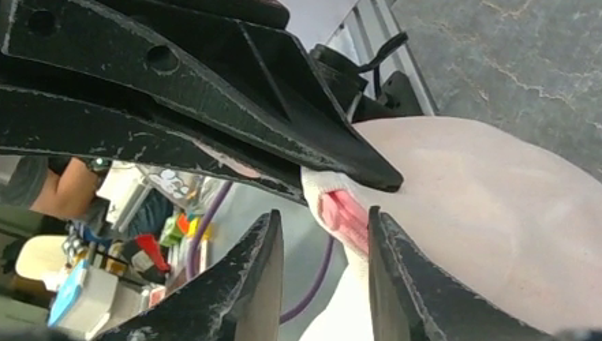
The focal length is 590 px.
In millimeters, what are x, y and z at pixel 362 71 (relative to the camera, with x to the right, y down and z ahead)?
(49, -78, 462)

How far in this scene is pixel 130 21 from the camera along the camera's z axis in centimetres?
17.1

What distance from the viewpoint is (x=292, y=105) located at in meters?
0.201

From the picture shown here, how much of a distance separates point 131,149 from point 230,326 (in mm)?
120

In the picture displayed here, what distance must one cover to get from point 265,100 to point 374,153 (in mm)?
40

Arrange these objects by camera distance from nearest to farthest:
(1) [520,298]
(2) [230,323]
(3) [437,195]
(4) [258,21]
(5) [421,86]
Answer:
(2) [230,323] → (1) [520,298] → (3) [437,195] → (4) [258,21] → (5) [421,86]

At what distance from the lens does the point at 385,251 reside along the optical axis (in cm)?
11.3

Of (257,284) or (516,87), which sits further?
(516,87)

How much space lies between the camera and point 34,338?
0.035 metres

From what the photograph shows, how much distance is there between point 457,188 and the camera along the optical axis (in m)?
0.187

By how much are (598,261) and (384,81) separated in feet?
1.481

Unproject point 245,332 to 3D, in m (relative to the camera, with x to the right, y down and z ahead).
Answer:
(-0.008, 0.022, 0.083)

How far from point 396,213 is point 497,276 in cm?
3.5

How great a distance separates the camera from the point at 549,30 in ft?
1.395

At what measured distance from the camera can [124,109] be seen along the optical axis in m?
0.182

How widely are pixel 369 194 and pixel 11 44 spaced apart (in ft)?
0.361

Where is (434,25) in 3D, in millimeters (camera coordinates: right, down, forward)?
(133, -144, 573)

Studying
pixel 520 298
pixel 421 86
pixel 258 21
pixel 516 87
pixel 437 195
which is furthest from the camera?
pixel 421 86

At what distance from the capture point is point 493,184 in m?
0.191

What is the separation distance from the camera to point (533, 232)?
17.8cm

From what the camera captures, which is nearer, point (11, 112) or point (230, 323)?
point (230, 323)

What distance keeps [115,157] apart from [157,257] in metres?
0.850
